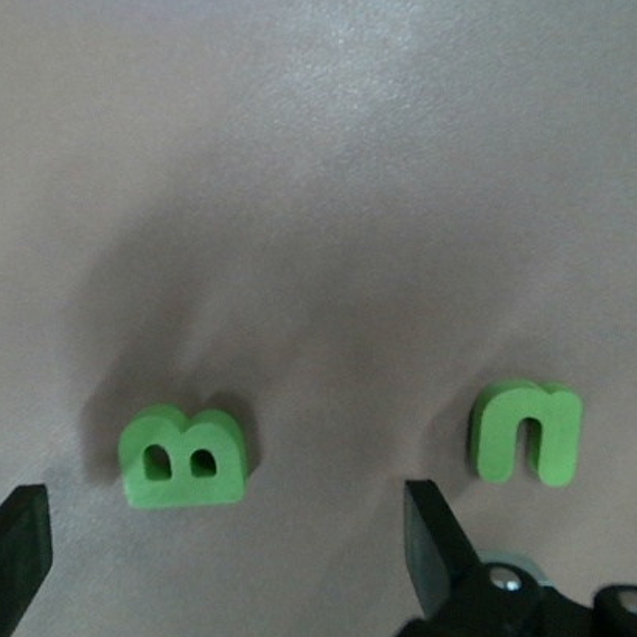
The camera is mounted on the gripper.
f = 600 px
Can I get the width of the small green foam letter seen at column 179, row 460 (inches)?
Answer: 1.3 inches
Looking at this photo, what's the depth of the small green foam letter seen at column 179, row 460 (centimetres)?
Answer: 15.3 centimetres
